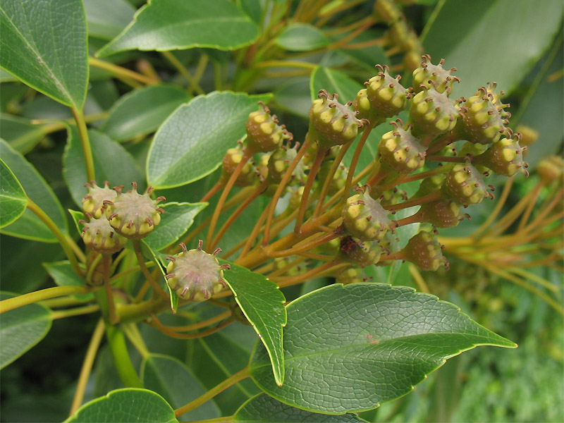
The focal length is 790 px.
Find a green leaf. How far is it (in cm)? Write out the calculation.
Location: (365, 347)
Endpoints: (251, 372), (509, 340)
Apparent size = sqrt((509 - 251)^2 + (372 - 340)^2) = 260 px
Actual size ≈ 4.3 cm
Distance from the camera = focal length * actual size / apparent size = 790 * 4.3 / 260 = 13.1 cm
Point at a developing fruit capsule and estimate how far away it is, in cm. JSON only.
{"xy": [195, 273], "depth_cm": 12.4}
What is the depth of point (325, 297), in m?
0.14
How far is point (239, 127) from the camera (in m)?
0.17
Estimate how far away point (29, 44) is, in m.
0.15
